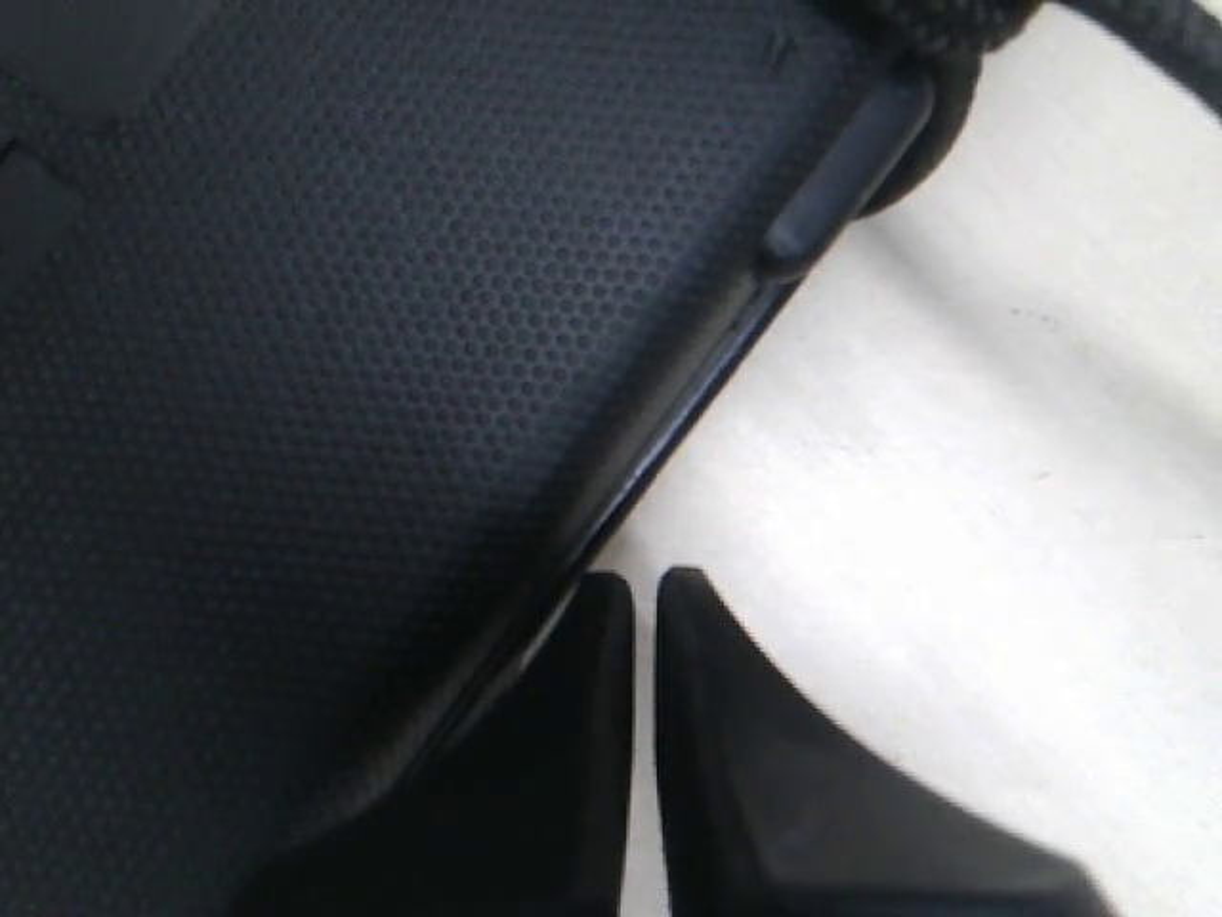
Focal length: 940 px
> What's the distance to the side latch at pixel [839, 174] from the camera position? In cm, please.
I'd estimate 10.5 cm.
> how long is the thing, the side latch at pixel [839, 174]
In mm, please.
About 29 mm.
